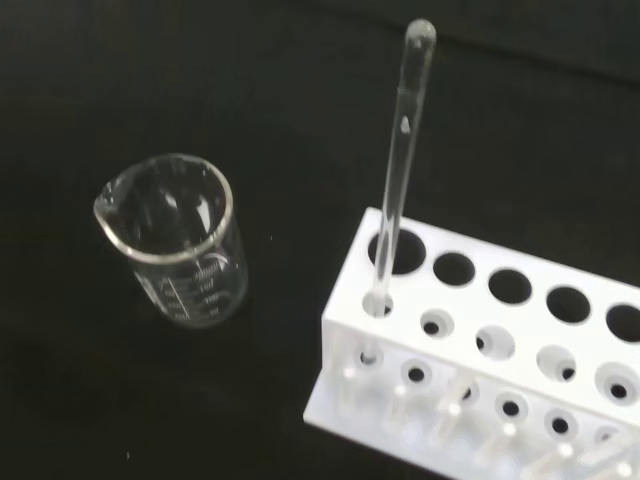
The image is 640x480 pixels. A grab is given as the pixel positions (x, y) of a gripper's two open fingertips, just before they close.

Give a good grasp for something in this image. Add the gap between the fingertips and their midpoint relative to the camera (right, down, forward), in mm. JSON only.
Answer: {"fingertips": [[97, 262], [250, 204]], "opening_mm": 90, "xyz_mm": [-83, -5, 346]}

